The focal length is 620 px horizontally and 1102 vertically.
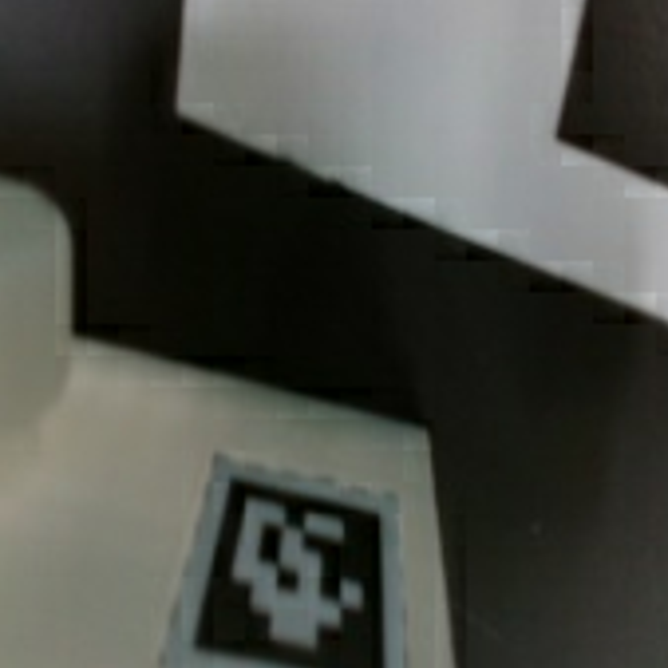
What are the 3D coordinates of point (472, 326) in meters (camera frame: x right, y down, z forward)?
(0.021, -0.001, 0.095)

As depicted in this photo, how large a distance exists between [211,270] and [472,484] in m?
0.05

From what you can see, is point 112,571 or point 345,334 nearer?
point 112,571

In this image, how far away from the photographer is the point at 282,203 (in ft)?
0.30

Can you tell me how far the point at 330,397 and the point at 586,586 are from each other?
0.05 metres

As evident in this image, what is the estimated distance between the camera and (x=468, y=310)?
95 millimetres

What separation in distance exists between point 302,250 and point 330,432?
0.02 meters

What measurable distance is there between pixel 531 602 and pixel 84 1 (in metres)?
0.09

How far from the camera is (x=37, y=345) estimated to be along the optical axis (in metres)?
0.08

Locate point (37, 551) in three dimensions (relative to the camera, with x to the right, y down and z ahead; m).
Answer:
(-0.033, 0.014, 0.072)

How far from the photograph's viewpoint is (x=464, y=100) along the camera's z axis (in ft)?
0.29

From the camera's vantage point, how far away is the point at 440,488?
0.332ft

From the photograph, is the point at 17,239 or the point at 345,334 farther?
the point at 345,334

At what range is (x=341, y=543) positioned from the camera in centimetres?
8.0

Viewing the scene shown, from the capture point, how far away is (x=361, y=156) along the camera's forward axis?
0.298 feet

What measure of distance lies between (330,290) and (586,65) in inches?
1.63

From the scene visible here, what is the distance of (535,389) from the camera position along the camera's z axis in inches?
3.82

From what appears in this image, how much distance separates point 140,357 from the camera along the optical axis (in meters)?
0.10

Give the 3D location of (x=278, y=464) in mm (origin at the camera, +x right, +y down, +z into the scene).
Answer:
(-8, 10, 88)

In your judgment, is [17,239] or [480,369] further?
[480,369]

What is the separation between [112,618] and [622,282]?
0.07 meters
